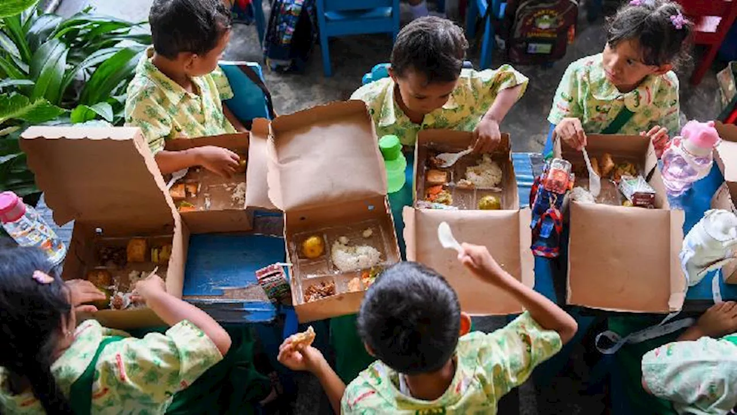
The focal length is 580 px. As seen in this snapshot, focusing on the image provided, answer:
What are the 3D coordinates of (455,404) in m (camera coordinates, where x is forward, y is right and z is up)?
(1.28, 0.19, -0.44)

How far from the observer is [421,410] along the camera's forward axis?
4.17ft

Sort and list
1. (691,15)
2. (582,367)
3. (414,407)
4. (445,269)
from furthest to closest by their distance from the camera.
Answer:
(691,15) > (582,367) > (445,269) > (414,407)

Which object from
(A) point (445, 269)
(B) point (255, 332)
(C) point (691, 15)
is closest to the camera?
(A) point (445, 269)

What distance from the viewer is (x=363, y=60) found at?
12.1ft

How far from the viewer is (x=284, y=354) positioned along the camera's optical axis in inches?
57.7

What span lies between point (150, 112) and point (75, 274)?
567 mm

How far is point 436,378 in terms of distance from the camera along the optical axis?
4.22ft

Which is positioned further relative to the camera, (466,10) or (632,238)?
(466,10)

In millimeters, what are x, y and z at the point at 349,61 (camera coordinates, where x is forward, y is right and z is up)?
(3689, -119, 927)

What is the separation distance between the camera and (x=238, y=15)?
3.79 meters

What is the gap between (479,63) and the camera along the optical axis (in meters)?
3.62

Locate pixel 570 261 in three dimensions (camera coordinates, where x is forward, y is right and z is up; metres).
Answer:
(1.64, 0.57, -0.15)

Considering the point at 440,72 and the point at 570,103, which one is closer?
the point at 440,72

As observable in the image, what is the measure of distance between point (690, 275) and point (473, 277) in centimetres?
63

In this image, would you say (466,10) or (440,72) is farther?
(466,10)

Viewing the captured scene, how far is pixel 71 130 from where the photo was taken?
1566mm

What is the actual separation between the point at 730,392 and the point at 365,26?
8.51 ft

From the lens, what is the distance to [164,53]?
6.32 feet

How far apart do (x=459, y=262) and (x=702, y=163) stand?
86cm

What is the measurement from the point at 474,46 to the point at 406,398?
9.49 feet

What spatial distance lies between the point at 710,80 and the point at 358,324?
320cm

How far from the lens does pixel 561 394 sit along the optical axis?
234cm
